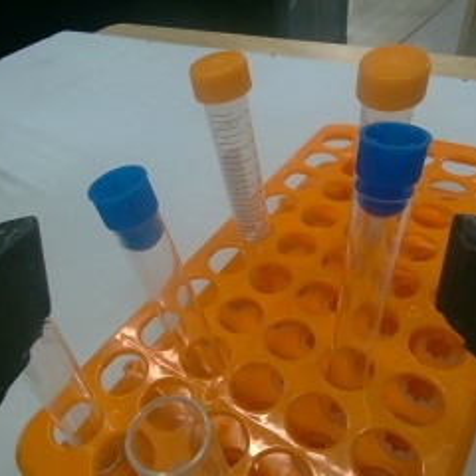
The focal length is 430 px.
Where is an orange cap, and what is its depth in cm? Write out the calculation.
Pixel: (395, 66)
Edges: (359, 77), (427, 77)
Apparent span = 427 − 359 = 68 px
Actual span ≈ 1.9 cm
Distance = focal length × actual span / apparent span = 430 × 1.9 / 68 = 12.0 cm
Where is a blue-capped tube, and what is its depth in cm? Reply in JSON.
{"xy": [123, 197], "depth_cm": 10.7}
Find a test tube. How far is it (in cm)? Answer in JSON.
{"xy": [219, 74], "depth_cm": 14.6}
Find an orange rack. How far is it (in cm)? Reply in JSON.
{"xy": [298, 427], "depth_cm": 13.9}
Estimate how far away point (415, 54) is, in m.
0.133
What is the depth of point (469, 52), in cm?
139.1
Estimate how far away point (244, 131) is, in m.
0.165
